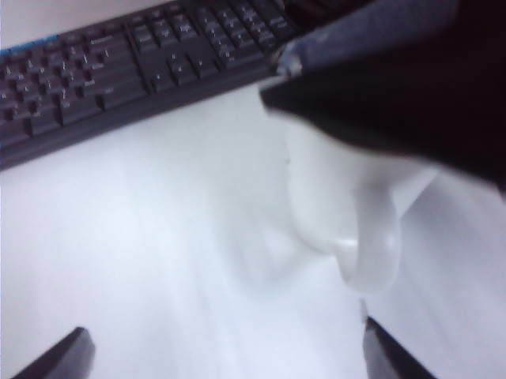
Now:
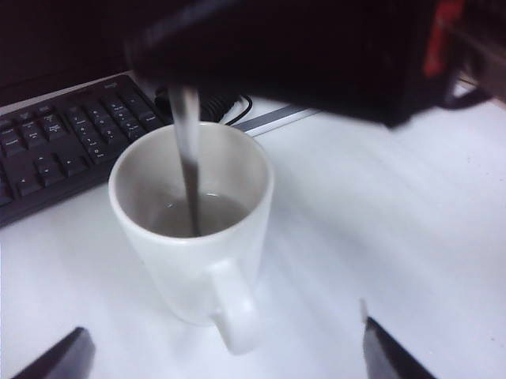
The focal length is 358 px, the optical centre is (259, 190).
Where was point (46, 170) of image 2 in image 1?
[179, 69]
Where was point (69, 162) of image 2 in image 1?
[201, 63]
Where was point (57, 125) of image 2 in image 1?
[187, 26]
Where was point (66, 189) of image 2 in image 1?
[197, 91]
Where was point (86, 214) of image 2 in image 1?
[213, 119]
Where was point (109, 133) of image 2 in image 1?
[239, 37]
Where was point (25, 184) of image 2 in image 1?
[160, 81]
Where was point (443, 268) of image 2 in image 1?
out of view
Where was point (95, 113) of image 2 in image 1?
[224, 15]
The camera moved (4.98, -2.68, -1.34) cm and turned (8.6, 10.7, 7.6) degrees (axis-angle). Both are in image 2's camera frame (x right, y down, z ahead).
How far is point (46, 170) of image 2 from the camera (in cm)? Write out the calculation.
Same point in image 1: (179, 69)
Lens distortion: small
Corrected for the turn = (179, 69) rotated by (-8.6, -10.7, -7.6) degrees = (97, 137)
Disparity in x = 97 - 46 = 51 px
Pixels from centre = 97 - 259 = -162 px
Depth = (focal length × move right - pixels from centre × move ahead) / disparity = (358 × 4.98 - (-162) × (-1.34)) / 51 = (1782.84 - 217.08) / 51 = 1565.76 / 51 = 30.7 cm
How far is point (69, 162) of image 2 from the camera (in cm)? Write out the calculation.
Same point in image 1: (201, 63)
Lens distortion: small
Corrected for the turn = (201, 63) rotated by (-8.6, -10.7, -7.6) degrees = (120, 129)
Disparity in x = 120 - 69 = 51 px
Pixels from centre = 120 - 259 = -139 px
Depth = (focal length × move right - pixels from centre × move ahead) / disparity = (358 × 4.98 - (-139) × (-1.34)) / 51 = (1782.84 - 186.26) / 51 = 1596.58 / 51 = 31.3 cm
